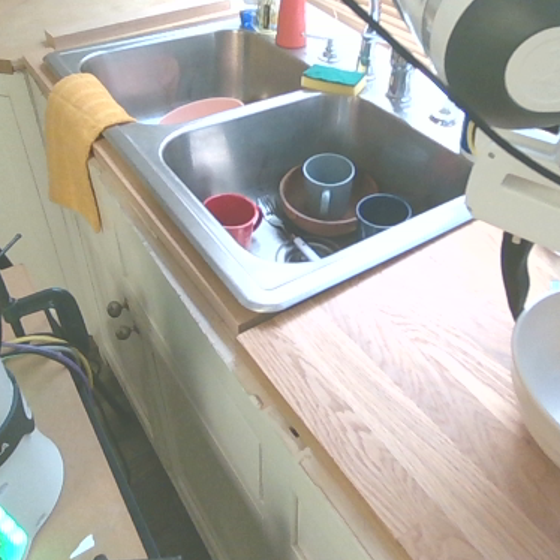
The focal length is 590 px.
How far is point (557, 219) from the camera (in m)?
0.411
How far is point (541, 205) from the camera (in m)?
0.415
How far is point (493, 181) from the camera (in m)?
0.433
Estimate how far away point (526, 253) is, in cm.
45.3
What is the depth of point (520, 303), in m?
0.483
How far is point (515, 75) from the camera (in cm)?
28.1
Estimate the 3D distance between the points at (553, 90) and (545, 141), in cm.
13.1
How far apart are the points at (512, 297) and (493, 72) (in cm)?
26.2
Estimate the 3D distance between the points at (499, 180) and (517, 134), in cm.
3.6
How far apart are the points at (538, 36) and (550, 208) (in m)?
0.178
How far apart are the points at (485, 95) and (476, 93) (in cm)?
0.5
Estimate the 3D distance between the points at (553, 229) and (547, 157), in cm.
5.5
